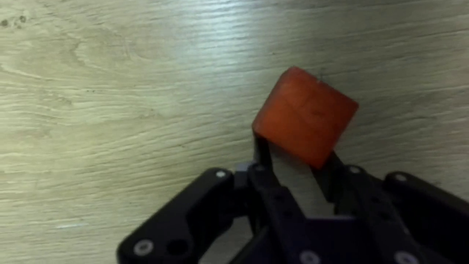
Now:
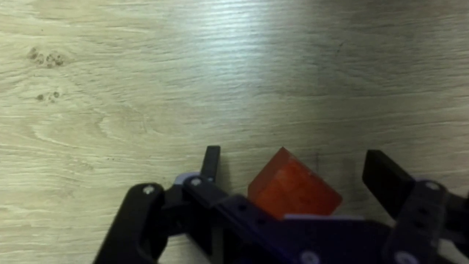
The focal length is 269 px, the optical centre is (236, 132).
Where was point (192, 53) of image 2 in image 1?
out of view
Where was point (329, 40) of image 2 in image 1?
out of view
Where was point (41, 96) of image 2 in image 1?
[6, 21]
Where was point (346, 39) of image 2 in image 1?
out of view
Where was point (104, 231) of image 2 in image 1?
[88, 173]
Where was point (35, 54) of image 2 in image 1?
out of view
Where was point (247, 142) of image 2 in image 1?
[244, 64]
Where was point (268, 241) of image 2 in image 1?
on the gripper
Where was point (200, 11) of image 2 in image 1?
out of view
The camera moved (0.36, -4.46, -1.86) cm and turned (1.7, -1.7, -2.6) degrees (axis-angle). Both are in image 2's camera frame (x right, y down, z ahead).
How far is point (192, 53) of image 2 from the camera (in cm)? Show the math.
In image 1: out of view, so can't triangulate
Estimated depth: about 18.8 cm
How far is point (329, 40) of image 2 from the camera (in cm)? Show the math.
In image 1: out of view, so can't triangulate
Estimated depth: about 18.4 cm
